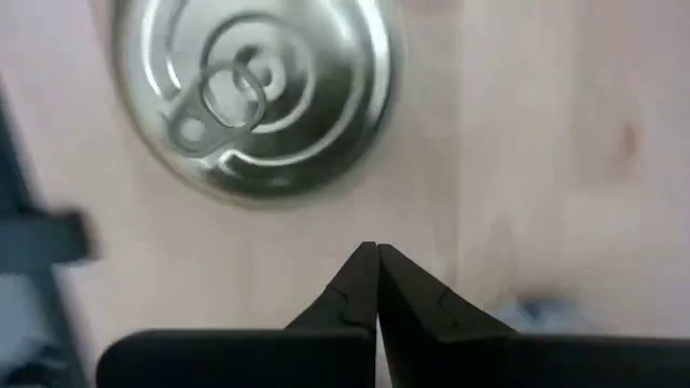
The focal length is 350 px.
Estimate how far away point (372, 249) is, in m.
0.098
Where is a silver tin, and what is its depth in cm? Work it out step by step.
Location: (257, 71)
Edges: (125, 98), (388, 98)
Size in pixels = 388 − 125 = 263 px
Actual size ≈ 10.3 cm
Distance = focal length × actual size ÷ size in pixels = 350 × 10.3 ÷ 263 = 13.7 cm
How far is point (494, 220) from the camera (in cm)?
15.0
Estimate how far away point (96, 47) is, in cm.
12.9
